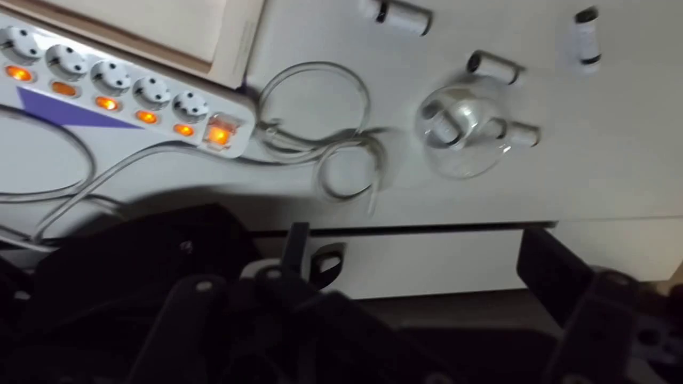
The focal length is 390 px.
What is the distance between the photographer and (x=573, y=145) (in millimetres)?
614

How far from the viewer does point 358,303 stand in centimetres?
74.8

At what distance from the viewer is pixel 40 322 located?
422 mm

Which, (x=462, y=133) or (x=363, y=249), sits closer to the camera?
(x=462, y=133)

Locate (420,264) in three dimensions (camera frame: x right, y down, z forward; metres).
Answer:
(0.140, 0.130, 0.715)

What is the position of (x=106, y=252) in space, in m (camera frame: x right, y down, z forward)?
(-0.290, 0.072, 0.478)

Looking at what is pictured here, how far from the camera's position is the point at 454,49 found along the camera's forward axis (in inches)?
19.62

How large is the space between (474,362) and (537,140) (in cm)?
57.0

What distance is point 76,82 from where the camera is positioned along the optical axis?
16.66 inches

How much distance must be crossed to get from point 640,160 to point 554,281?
2.206 ft

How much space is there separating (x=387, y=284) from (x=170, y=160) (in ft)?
1.42

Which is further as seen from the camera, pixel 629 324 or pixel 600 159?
pixel 600 159

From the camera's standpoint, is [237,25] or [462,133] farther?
[462,133]

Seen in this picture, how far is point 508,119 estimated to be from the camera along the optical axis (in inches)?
22.36

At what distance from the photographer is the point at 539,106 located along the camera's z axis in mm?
564

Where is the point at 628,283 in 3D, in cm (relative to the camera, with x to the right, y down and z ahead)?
(8.3, 2.6, 11.4)

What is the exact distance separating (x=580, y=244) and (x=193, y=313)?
82.7 cm

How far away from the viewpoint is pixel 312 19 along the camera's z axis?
0.45 meters

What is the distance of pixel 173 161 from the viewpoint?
53.0 cm

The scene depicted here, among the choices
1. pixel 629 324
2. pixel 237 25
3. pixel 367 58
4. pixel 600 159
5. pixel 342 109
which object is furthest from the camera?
pixel 600 159

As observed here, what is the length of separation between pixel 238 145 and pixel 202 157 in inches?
3.03

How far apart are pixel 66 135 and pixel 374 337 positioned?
1.782 ft

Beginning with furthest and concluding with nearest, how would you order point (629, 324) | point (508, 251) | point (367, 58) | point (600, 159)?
point (508, 251) → point (600, 159) → point (367, 58) → point (629, 324)
